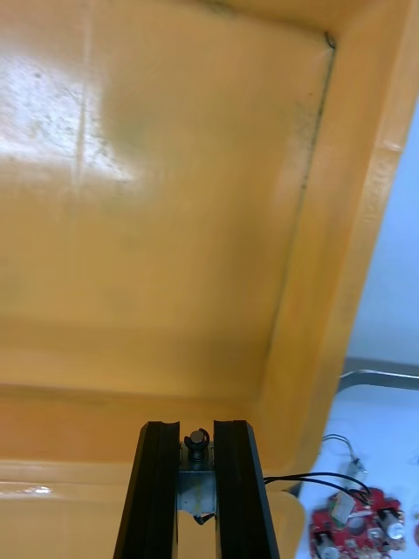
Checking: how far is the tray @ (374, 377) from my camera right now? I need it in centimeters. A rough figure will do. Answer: Approximately 28 cm.
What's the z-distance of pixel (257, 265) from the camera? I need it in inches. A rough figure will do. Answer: Approximately 10 in.
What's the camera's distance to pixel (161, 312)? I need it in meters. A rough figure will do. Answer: Approximately 0.25 m.
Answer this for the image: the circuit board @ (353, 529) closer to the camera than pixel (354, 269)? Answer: No.
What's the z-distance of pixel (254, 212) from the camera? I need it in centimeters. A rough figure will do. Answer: Approximately 24 cm.
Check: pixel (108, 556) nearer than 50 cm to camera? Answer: Yes.
